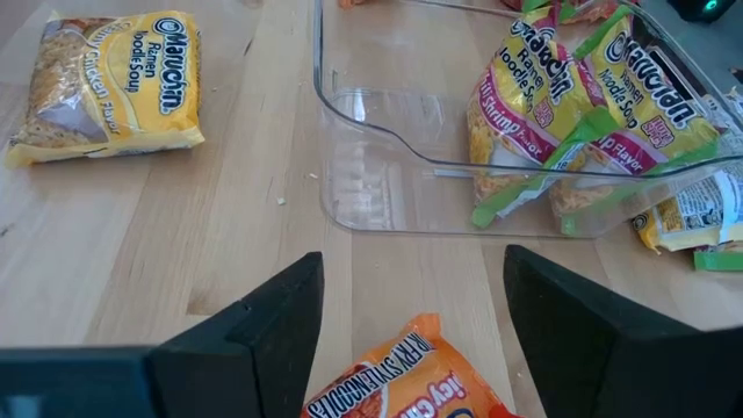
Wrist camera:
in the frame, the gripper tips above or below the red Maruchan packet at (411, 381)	Above.
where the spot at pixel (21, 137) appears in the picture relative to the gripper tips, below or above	Above.
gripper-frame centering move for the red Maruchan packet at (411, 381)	Right 0.8 cm, down 7.8 cm.
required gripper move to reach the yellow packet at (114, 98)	Left 17.5 cm, up 3.8 cm, forward 15.4 cm.
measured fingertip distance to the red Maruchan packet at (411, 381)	8.7 cm.
